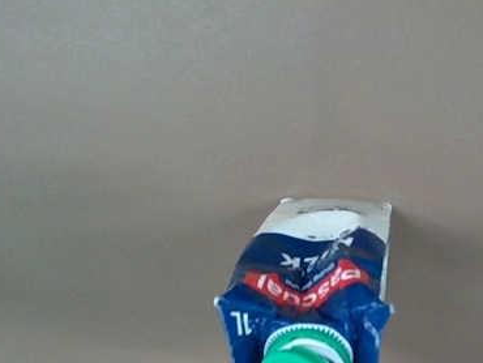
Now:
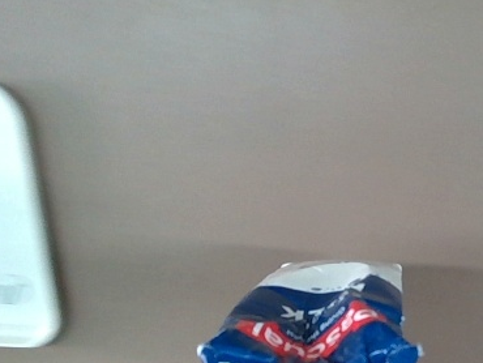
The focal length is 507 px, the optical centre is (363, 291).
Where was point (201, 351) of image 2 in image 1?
moved
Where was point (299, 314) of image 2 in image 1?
moved
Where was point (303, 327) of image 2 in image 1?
moved
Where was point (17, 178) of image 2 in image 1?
out of view
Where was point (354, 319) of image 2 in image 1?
moved
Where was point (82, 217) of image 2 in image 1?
out of view
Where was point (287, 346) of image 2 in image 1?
moved
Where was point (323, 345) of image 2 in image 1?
moved
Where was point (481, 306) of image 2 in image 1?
hidden
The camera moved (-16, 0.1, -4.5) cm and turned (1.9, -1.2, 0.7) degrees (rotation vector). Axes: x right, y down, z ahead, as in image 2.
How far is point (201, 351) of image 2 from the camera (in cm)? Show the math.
Match in image 1: it moved, so can't triangulate
Depth by eye ≈ 13.0 cm
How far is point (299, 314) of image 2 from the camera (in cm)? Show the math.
Match in image 1: it moved, so can't triangulate
Depth by eye ≈ 15.3 cm
